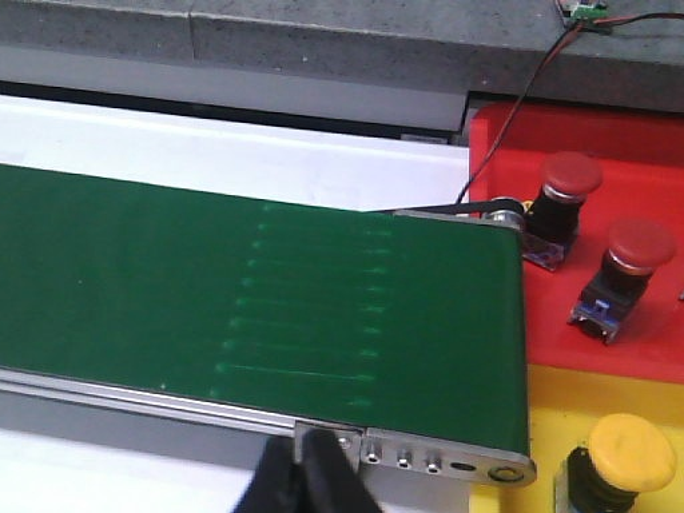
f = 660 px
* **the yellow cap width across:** 3.6 centimeters
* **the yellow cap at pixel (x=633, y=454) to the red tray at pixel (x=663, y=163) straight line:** 32.8 centimeters
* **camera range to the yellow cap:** 29.4 centimeters
